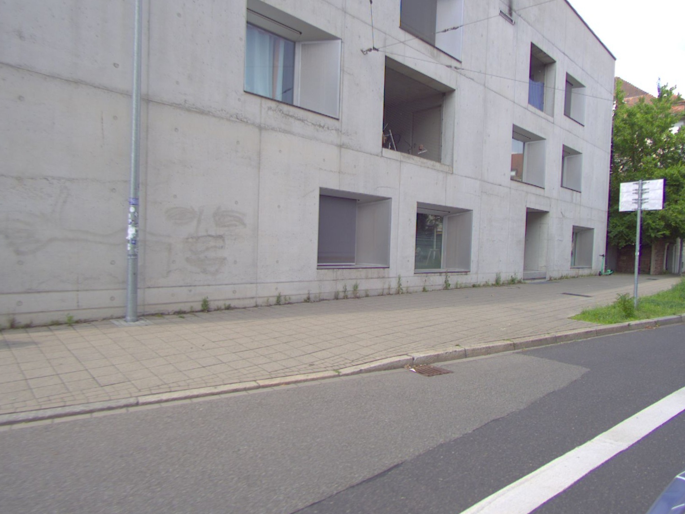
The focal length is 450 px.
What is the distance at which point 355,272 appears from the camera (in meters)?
11.8

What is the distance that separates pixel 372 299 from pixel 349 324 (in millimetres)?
3298

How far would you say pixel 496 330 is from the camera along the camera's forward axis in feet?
26.8

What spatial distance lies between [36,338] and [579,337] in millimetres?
9098

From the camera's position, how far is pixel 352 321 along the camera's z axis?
8.28 metres

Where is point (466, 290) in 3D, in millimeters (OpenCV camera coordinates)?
(3883, 1033, 14105)

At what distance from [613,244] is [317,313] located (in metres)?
26.9

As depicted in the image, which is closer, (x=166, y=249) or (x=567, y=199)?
(x=166, y=249)

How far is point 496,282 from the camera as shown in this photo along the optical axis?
17.0m

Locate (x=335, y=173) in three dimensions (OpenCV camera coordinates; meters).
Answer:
(-0.19, -2.01, 11.14)

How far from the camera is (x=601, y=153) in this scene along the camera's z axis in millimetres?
24656

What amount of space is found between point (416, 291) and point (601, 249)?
17.2m

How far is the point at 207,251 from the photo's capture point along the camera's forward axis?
8.85 m

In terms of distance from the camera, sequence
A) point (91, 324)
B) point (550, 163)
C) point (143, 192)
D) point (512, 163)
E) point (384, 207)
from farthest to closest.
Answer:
1. point (550, 163)
2. point (512, 163)
3. point (384, 207)
4. point (143, 192)
5. point (91, 324)

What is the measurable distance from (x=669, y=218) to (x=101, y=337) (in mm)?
30181

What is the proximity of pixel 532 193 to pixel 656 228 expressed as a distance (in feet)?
41.2

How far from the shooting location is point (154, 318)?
7.72 m

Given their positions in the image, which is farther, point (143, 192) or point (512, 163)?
point (512, 163)

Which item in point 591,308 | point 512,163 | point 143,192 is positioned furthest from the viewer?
point 512,163

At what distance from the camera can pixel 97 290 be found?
749cm

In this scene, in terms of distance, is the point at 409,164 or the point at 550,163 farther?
the point at 550,163

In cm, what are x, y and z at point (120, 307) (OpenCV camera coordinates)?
(-389, 85, 773)

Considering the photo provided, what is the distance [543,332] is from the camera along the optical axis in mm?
8362
